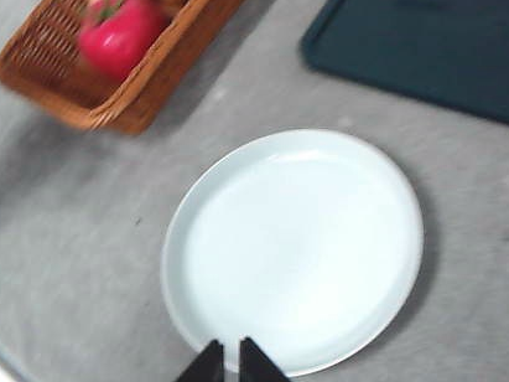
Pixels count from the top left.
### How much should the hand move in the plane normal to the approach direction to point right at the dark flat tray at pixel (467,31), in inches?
Right 7.0 in, up 2.1 in.

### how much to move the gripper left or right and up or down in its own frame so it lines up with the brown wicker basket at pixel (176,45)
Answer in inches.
Left 1.8 in, up 1.6 in.

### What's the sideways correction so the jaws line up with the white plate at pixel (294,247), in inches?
Right 1.8 in.

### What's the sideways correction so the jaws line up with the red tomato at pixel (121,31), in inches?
Left 3.7 in.

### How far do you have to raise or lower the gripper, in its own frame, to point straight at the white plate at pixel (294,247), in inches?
Down 3.5 in.

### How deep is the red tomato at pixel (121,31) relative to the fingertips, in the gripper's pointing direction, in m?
0.408 m.

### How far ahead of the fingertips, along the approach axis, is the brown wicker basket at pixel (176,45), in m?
0.402 m.

